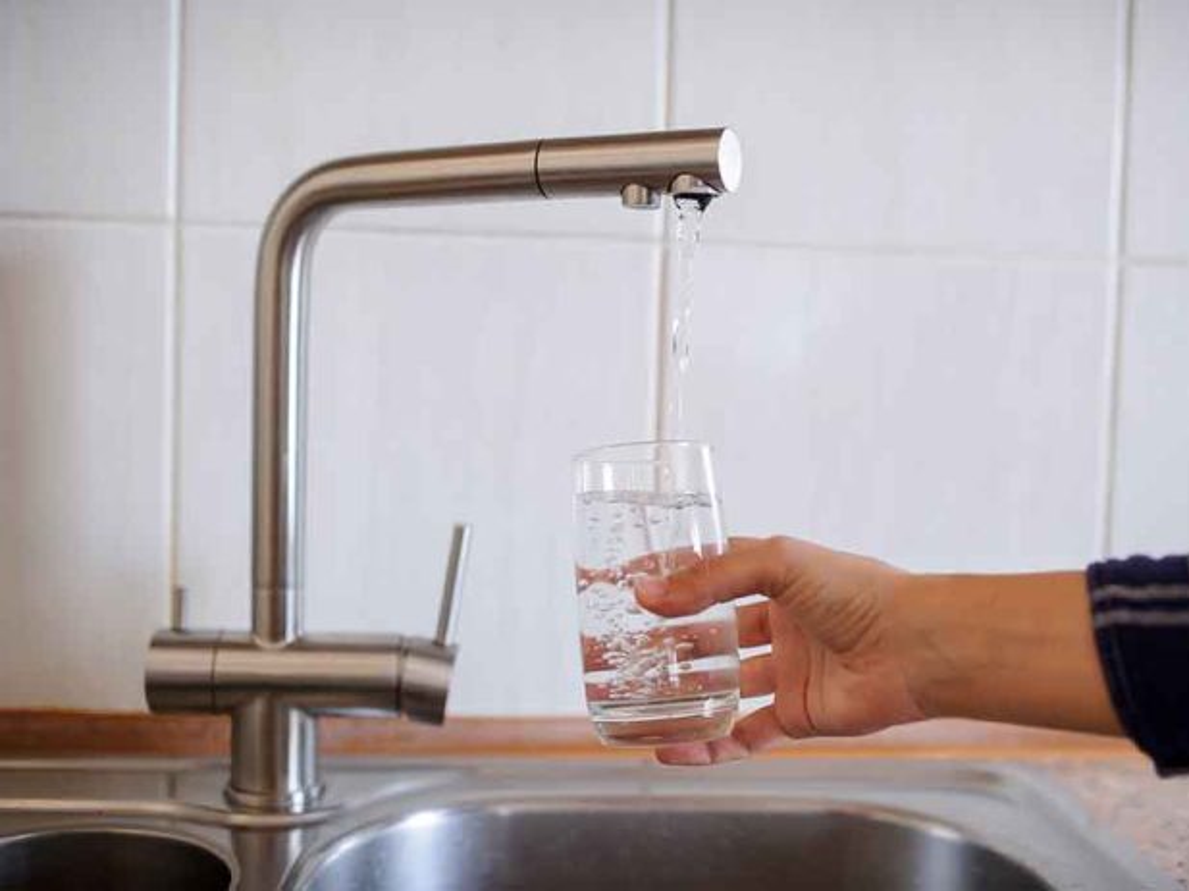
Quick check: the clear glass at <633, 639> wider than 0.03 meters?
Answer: Yes
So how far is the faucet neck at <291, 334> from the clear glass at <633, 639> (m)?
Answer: 0.228 meters
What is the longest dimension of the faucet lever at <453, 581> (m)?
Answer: 0.056 meters
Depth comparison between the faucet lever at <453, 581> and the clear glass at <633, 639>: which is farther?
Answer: The faucet lever
